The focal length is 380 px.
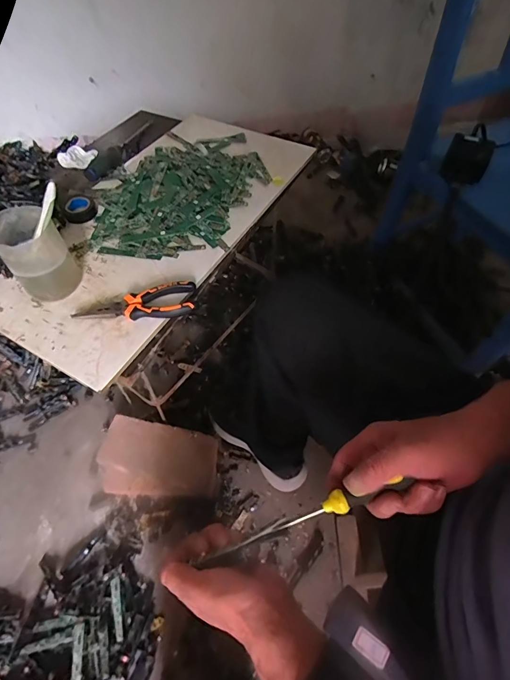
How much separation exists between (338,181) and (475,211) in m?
0.69

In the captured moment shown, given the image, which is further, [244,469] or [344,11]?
[344,11]

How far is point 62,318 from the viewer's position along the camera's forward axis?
0.48 metres

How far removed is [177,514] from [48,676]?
0.940ft

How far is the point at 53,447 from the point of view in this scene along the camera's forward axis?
823 mm

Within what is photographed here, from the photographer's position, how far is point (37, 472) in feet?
2.62

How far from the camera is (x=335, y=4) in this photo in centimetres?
96.5

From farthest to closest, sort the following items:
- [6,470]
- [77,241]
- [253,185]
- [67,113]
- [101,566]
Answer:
1. [67,113]
2. [6,470]
3. [101,566]
4. [253,185]
5. [77,241]

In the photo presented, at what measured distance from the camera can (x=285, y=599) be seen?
0.31 meters

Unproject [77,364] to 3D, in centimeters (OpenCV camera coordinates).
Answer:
(-21.0, 2.9, 44.4)

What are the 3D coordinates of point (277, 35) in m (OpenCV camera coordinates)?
(0.064, -0.862, 1.040)

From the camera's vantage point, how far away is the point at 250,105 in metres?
1.21

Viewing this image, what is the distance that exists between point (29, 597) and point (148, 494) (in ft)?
0.81

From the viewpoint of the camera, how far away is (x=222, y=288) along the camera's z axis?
3.422 ft

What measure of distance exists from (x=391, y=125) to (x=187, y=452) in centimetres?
114.5

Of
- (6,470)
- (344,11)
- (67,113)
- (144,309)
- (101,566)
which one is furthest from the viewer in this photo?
(67,113)

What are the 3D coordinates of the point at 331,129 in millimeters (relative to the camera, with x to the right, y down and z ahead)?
(252, -698, 1230)

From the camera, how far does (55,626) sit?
640 millimetres

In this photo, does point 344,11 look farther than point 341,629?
Yes

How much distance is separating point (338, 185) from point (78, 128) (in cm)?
88.8

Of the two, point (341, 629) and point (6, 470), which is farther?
point (6, 470)

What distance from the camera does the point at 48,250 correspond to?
1.447 ft

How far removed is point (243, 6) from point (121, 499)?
1.27m
